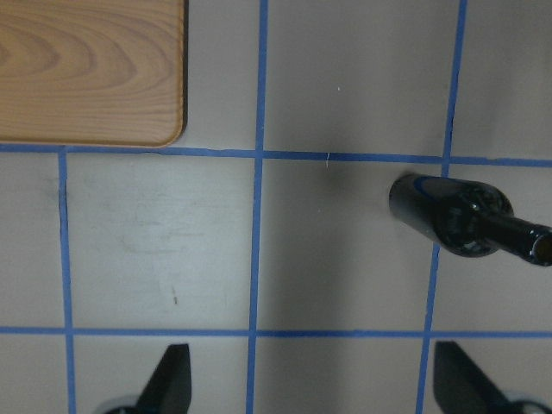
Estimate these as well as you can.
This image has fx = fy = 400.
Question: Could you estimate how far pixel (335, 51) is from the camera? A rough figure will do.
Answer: 485 millimeters.

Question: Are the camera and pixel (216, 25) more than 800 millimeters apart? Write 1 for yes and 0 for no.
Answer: 0

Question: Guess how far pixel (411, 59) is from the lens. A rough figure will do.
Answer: 491 millimeters.

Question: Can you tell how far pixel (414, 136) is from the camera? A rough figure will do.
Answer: 507 millimeters.

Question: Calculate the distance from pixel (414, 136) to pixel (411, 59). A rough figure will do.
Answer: 95 millimeters.

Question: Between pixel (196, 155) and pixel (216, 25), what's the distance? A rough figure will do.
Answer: 156 millimeters.

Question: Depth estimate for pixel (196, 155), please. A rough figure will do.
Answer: 496 millimeters.

